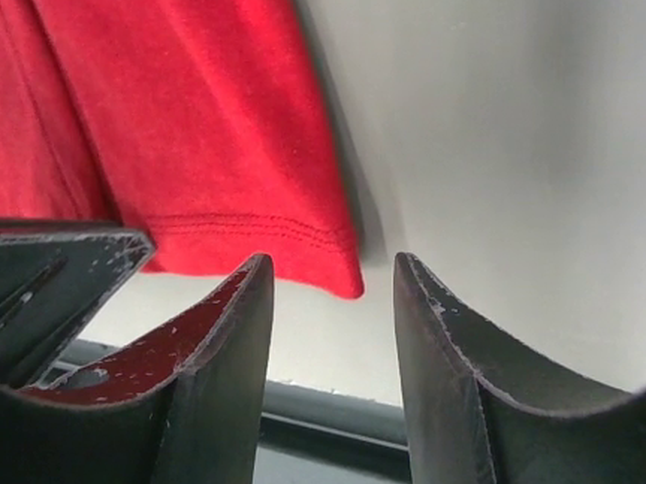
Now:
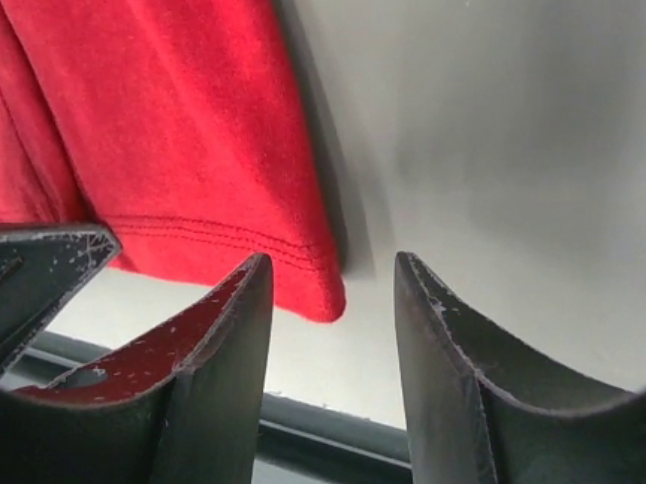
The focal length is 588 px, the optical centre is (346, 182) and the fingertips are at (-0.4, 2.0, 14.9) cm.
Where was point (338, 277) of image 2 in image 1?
[358, 261]
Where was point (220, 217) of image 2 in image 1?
[253, 209]
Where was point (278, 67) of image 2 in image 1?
[305, 77]
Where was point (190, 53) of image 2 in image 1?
[225, 65]
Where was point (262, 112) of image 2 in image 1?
[290, 115]
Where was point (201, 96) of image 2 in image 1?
[234, 102]
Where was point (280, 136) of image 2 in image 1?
[307, 135]
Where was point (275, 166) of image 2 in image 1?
[303, 161]
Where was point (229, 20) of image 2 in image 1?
[260, 37]
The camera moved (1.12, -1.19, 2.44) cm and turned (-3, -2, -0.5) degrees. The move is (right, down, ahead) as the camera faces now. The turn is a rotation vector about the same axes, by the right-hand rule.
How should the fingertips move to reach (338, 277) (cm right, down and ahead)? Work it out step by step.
In image 1: (358, 261)
Lens distortion: small
With the camera's turn undone = (358, 261) rotated by (3, 2, 0.5) degrees = (378, 230)
Shift in y = 230 - 277 = -47 px
Pixels from centre = 230 - 182 = 48 px
Depth = (focal length * move down - pixels from centre * move ahead) / shift = (588 * (-1.19) - 48 * 2.44) / (-47) = (-699.72 - 117.12) / (-47) = -816.84 / (-47) = 17.4 cm
Right of the camera = (x - centre x) * depth / focal length = (338 - 346) * 17.4 / 588 = -0.2 cm
Down from the camera = (y - centre y) * depth / focal length = (277 - 182) * 17.4 / 588 = 2.8 cm
Offset = (right, down, depth) - fingertips = (-0.2, 2.8, 17.4) - (-0.4, 2.0, 14.9) = (0.2, 0.8, 2.5) cm
Between the fingers? no
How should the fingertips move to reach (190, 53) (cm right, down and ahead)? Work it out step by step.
In image 1: (225, 65)
Lens distortion: small
With the camera's turn undone = (225, 65) rotated by (3, 2, 0.5) degrees = (246, 33)
Shift in x = 246 - 190 = 56 px
Pixels from centre = 246 - 346 = -100 px
Depth = (focal length * move right - pixels from centre * move ahead) / shift = (588 * 1.12 - (-100) * 2.44) / 56 = (658.56 - (-244)) / 56 = 902.56 / 56 = 16.1 cm
Right of the camera = (x - centre x) * depth / focal length = (190 - 346) * 16.1 / 588 = -4.3 cm
Down from the camera = (y - centre y) * depth / focal length = (53 - 182) * 16.1 / 588 = -3.5 cm
Offset = (right, down, depth) - fingertips = (-4.3, -3.5, 16.1) - (-0.4, 2.0, 14.9) = (-3.9, -5.5, 1.2) cm
Between the fingers? no
